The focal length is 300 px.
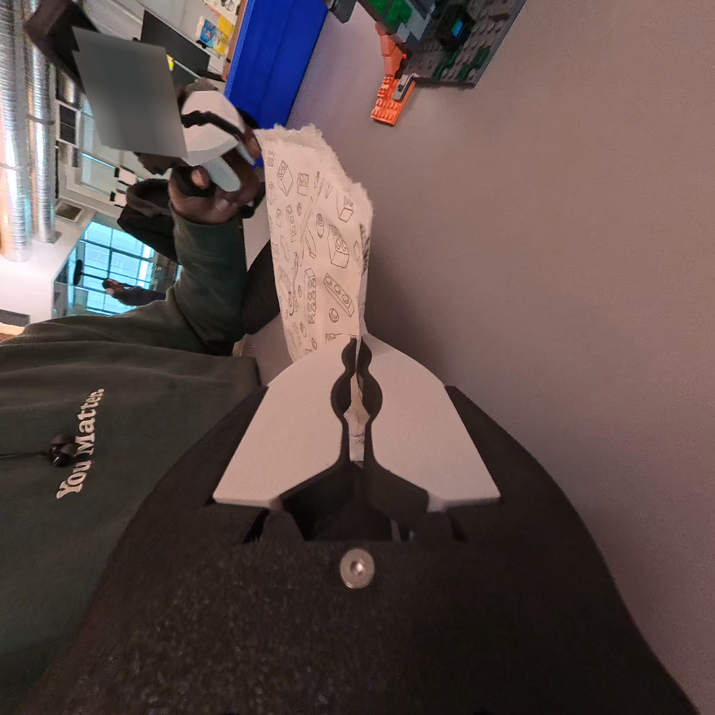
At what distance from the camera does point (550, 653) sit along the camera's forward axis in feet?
0.14

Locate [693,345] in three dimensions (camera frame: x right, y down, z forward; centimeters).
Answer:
(10.4, -0.4, 9.3)

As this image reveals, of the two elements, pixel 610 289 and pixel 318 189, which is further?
pixel 318 189

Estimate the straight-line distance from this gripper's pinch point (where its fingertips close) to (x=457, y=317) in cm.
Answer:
6.1

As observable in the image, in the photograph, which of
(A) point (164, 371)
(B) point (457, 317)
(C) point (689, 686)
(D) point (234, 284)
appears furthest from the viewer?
(D) point (234, 284)

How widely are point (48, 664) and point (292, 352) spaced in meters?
0.28

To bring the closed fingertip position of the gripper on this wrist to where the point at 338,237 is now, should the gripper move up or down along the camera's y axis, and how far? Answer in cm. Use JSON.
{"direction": "up", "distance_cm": 4.2}

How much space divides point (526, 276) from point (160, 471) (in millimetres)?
352

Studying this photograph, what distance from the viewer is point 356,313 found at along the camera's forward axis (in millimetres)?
123

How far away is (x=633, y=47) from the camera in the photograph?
0.12 m

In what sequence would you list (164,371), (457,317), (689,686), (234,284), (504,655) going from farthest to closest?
(234,284) → (164,371) → (457,317) → (689,686) → (504,655)

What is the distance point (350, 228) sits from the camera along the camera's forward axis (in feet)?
0.39

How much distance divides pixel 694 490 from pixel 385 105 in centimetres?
32.7

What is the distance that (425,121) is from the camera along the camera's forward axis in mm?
224

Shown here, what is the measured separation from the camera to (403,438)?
0.255ft

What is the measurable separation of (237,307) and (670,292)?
0.50 metres

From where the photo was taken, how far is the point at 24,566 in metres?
0.23

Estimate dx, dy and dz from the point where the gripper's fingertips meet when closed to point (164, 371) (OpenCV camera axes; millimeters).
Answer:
(-248, 27, 242)

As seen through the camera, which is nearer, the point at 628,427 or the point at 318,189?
the point at 628,427

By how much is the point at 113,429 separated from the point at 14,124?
6655 mm

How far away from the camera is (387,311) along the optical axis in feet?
0.71

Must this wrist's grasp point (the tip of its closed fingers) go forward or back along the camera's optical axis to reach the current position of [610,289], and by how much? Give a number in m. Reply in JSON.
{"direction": "back", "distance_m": 0.031}

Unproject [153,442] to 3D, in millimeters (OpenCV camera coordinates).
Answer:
(-213, 89, 314)

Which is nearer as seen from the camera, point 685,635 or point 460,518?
point 460,518

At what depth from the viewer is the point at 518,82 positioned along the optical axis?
0.538ft

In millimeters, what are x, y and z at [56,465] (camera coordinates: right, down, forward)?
(-276, 99, 275)

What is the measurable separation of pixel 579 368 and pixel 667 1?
0.14 metres
